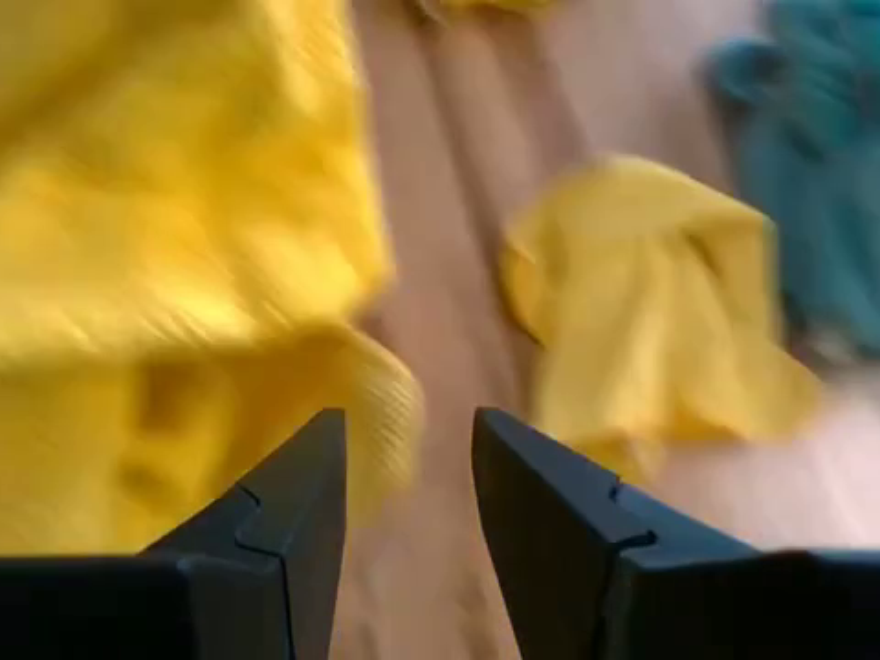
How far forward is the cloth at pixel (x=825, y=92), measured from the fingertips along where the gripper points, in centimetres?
roughly 24.0 centimetres

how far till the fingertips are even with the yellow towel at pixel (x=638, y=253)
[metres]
roughly 0.176 metres

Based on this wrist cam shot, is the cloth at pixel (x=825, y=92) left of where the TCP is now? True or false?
false

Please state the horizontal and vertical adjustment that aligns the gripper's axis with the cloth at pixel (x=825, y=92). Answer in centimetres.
23.4 centimetres right; 6.5 centimetres up

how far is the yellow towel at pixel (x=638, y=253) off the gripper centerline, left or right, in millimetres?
119 millimetres right

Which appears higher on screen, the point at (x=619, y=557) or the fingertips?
the fingertips

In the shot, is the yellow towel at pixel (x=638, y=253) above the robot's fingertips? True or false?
true

